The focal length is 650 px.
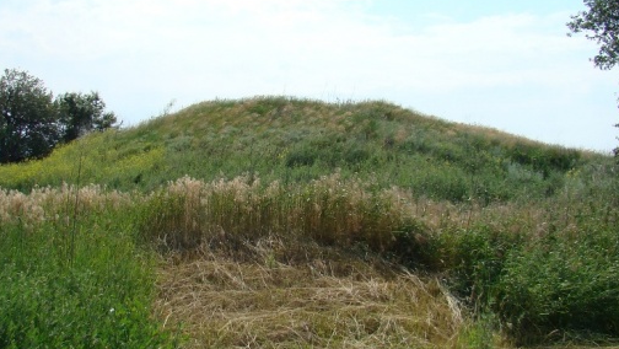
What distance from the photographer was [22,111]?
32.0m

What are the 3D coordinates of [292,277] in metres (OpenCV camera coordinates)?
(-0.20, 1.21, 7.67)

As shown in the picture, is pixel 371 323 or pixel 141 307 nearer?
pixel 141 307

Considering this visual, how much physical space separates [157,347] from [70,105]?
34601mm

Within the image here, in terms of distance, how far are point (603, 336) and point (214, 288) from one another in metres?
4.31

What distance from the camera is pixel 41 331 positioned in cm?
437

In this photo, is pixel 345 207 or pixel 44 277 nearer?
pixel 44 277

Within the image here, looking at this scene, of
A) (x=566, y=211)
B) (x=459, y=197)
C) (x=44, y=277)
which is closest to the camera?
(x=44, y=277)

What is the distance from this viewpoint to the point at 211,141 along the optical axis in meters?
20.4

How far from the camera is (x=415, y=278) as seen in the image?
7977 mm

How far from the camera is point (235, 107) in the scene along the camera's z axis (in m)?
24.9

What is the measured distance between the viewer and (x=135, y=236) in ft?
25.9

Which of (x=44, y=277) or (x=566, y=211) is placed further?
(x=566, y=211)

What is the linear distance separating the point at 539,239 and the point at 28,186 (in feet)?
46.8

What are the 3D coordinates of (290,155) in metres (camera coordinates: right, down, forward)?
(-0.53, -0.52, 17.64)

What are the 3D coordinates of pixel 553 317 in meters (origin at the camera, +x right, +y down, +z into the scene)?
(2.72, 1.60, 7.44)

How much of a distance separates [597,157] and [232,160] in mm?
11560

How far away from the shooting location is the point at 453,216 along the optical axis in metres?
8.99

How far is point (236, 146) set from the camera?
19360 millimetres

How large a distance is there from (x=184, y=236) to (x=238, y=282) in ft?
4.08

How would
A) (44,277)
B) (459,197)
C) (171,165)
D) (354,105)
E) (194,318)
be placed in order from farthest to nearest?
1. (354,105)
2. (171,165)
3. (459,197)
4. (194,318)
5. (44,277)

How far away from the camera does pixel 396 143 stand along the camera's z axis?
19.3 metres

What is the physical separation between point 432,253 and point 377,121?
1354 centimetres
